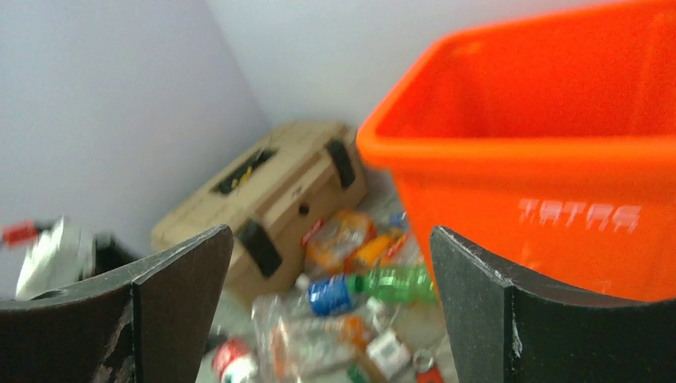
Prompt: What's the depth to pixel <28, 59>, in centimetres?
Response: 58.3 centimetres

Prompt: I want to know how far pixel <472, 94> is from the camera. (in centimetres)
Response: 50.2 centimetres

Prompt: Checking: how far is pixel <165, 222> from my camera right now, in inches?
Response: 26.4 inches

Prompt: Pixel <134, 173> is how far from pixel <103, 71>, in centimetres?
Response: 20.8 centimetres

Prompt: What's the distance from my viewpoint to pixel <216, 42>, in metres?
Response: 0.849 metres

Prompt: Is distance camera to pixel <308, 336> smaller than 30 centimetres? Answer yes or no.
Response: no

